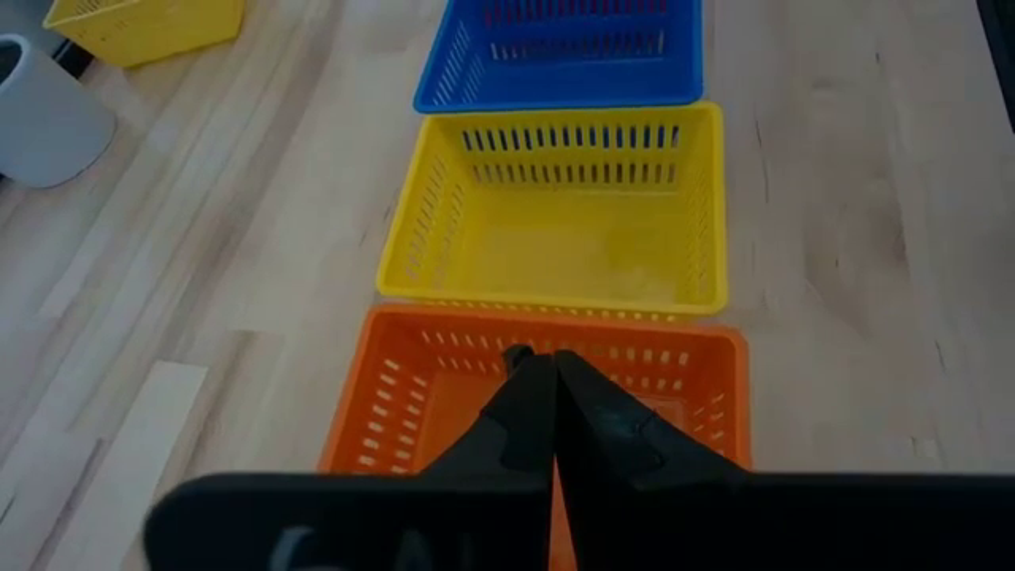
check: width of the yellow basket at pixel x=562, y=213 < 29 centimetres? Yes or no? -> Yes.
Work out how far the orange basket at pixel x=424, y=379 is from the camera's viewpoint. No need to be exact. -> About 26 centimetres.
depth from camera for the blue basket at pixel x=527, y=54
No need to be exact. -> Roughly 36 centimetres.
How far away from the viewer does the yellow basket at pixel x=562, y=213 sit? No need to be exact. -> Estimated at 31 centimetres.
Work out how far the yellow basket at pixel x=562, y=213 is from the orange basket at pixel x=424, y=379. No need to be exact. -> Just about 13 centimetres.
